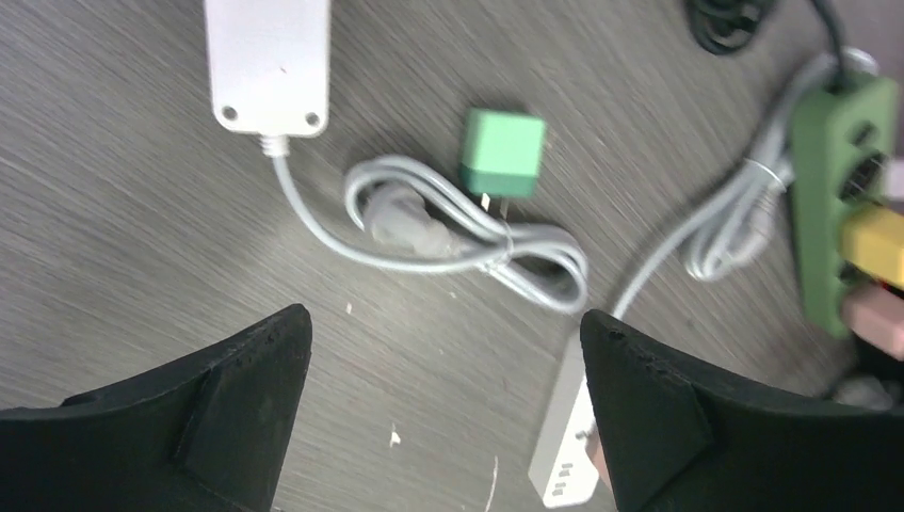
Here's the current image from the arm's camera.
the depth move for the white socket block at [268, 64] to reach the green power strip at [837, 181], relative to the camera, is farther
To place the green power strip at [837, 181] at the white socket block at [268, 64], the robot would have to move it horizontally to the left in the image.
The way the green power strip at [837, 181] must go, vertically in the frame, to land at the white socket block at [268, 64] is up.
